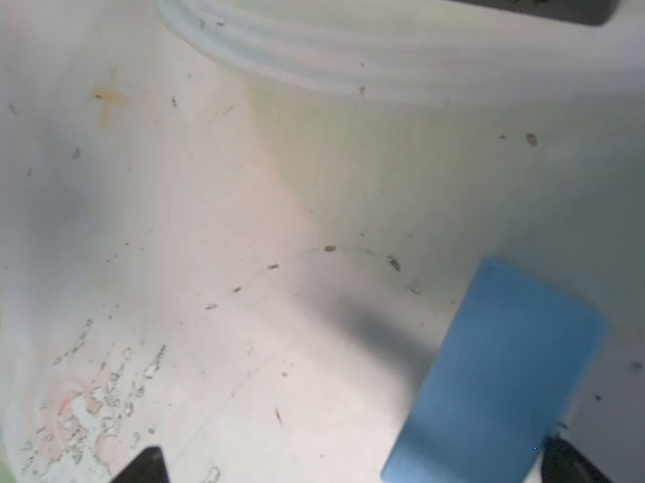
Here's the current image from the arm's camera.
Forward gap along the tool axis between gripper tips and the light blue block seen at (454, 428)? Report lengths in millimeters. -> ~9 millimeters
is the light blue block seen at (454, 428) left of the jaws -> no
